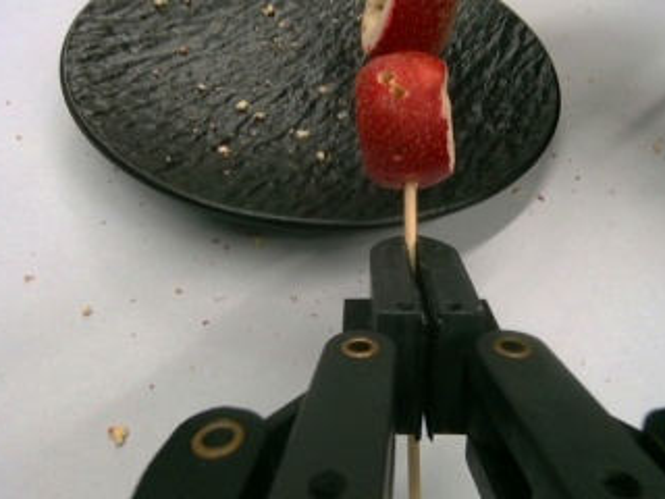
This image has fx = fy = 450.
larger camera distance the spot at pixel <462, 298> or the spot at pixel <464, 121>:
the spot at pixel <464, 121>
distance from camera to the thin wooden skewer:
10.4 centimetres
